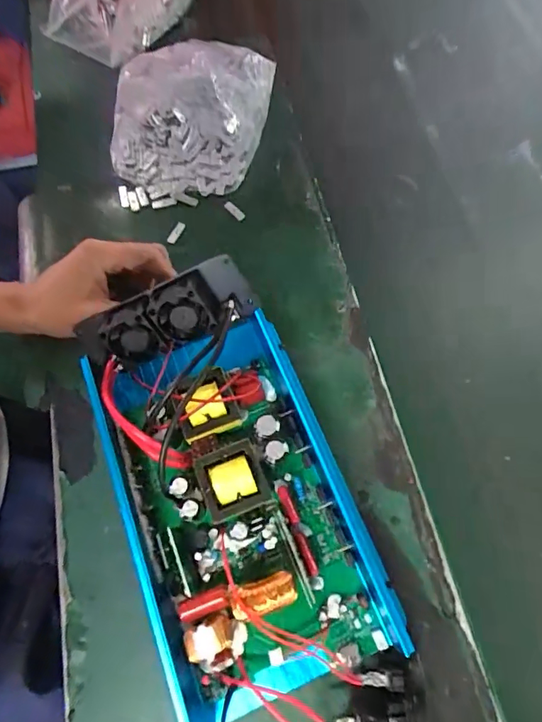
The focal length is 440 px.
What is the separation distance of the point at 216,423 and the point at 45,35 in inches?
16.85

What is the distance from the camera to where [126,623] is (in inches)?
12.60

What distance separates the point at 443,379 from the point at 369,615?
742 millimetres

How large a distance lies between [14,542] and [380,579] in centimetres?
36.6

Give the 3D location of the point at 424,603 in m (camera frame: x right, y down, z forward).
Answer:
(0.113, 0.179, 0.327)

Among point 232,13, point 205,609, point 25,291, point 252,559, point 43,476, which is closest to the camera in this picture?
point 205,609

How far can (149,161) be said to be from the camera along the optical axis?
456 mm

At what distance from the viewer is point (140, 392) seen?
1.212ft

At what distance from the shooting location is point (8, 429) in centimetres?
48.9

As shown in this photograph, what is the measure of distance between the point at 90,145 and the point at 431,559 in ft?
1.638

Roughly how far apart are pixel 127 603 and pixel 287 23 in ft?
2.107

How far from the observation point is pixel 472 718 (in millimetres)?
299

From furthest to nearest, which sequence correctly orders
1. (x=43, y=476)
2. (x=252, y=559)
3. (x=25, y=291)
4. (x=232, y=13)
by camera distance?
(x=232, y=13), (x=43, y=476), (x=25, y=291), (x=252, y=559)

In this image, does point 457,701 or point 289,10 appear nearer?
point 457,701

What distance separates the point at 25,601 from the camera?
41.9cm

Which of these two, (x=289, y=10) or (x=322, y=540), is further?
(x=289, y=10)

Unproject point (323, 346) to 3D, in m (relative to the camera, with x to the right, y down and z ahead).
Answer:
(0.048, -0.013, 0.401)

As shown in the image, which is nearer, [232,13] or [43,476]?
[43,476]

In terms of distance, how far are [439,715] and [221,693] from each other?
5.74 inches

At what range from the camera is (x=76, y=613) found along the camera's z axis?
322mm

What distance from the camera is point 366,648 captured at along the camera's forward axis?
29.8 centimetres

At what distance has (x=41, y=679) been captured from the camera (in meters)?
0.381

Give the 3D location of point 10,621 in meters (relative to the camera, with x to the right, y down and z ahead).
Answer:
(-0.241, 0.241, 0.411)
